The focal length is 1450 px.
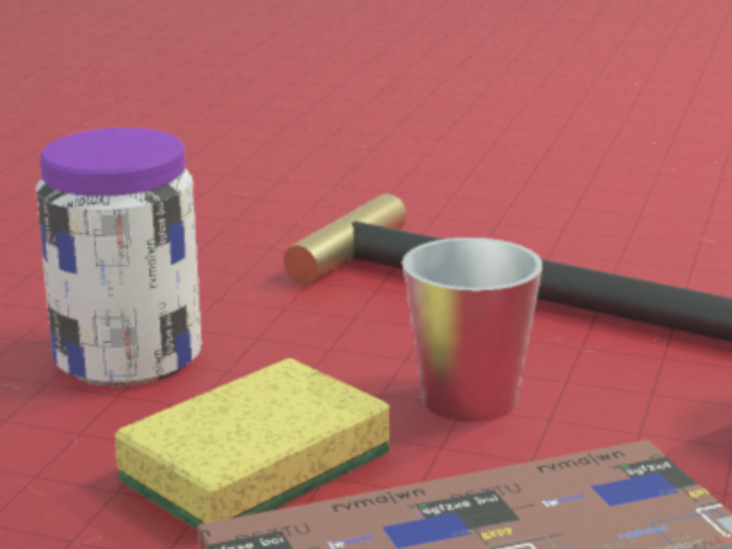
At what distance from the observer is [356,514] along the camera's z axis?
1.832ft

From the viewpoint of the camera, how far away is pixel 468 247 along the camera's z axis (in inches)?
30.45

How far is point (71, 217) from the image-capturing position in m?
0.747

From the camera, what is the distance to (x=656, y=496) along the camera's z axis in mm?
571

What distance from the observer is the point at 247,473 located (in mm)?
652

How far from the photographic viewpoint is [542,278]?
875 millimetres

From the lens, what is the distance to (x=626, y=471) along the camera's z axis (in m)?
0.589

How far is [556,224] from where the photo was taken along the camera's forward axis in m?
1.012

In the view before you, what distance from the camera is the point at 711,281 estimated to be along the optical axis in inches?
36.13
